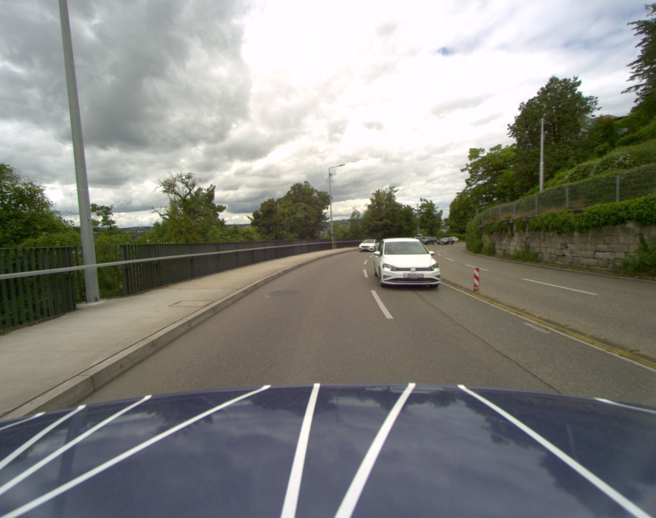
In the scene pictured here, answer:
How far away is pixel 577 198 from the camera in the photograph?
13.6 m

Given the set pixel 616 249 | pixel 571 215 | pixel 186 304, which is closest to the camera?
pixel 186 304

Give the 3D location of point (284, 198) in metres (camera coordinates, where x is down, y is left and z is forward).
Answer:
(-7.98, 5.79, 36.21)

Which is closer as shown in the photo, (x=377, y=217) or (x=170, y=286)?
(x=170, y=286)

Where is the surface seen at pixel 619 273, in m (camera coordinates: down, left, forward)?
(0.49, -10.76, 10.93)

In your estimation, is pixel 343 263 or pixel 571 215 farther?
pixel 343 263

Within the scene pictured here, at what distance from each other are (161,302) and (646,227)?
15.1 meters

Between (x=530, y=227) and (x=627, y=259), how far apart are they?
21.7 feet

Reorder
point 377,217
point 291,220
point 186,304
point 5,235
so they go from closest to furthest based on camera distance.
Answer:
1. point 186,304
2. point 5,235
3. point 291,220
4. point 377,217

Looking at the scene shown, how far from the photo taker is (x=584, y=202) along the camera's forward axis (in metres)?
12.8

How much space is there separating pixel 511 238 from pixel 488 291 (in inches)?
486

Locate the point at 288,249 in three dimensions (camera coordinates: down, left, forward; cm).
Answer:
(-76, 324, 2212)

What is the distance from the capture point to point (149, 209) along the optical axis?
14675 mm

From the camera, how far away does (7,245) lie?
22.2ft

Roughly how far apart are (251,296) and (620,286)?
11995 mm

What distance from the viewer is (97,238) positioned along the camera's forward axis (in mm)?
13830

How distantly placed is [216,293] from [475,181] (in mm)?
41011

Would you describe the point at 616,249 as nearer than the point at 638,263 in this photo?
No

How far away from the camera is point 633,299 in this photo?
7835 mm

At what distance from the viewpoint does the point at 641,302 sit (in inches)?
293

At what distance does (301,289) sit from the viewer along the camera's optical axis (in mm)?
9408

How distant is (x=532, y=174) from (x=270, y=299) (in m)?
29.0

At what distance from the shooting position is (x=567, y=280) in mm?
11184
